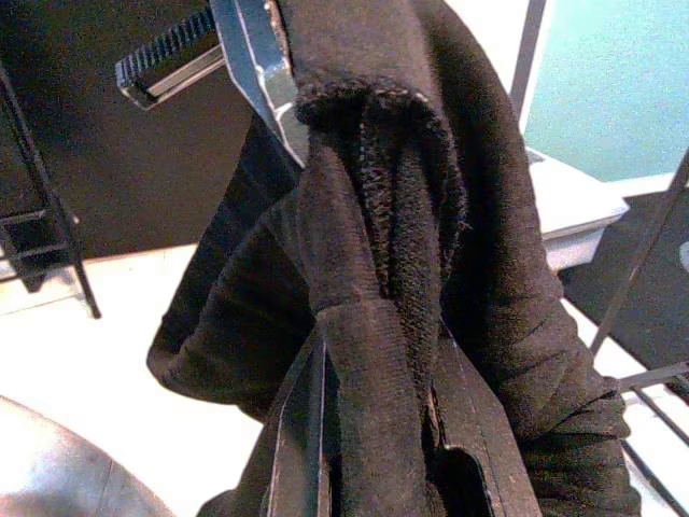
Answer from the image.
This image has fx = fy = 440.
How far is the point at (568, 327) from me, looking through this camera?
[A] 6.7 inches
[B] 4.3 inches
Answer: B
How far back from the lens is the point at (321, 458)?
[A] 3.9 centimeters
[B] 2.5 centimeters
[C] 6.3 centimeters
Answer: C
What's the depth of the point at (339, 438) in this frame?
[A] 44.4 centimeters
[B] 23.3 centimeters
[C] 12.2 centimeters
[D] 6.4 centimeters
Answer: D
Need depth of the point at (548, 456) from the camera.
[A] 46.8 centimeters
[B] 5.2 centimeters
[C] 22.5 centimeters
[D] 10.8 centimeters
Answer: D
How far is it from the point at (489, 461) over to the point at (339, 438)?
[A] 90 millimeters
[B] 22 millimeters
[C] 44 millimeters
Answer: B
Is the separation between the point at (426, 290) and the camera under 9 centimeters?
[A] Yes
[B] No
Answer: A
